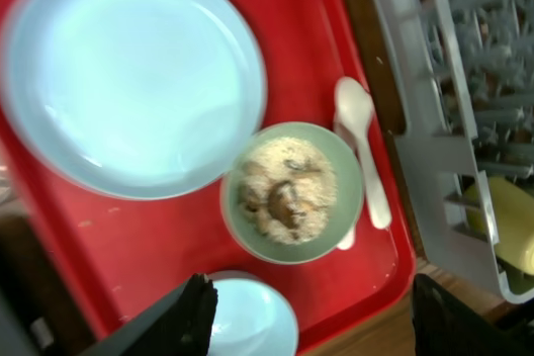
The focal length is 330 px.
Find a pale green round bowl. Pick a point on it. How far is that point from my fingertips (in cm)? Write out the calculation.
Where the fingertips would meet: at (309, 291), depth: about 9.5 cm
Pale green round bowl: at (277, 253), depth: about 28.8 cm
Ahead = object depth - fingertip depth = 28.8 - 9.5 = 19.3 cm
Right of the fingertips: about -3.0 cm
Down from the fingertips: about 3.5 cm
Total distance = sqrt(ahead^2 + right^2 + down^2) = sqrt(19.3^2 + (-3.0)^2 + 3.5^2) = 19.8 cm
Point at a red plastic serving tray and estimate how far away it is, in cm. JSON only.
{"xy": [128, 246], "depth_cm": 28.4}
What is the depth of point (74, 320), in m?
0.279
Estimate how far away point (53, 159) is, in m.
0.247
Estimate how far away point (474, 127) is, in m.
0.253
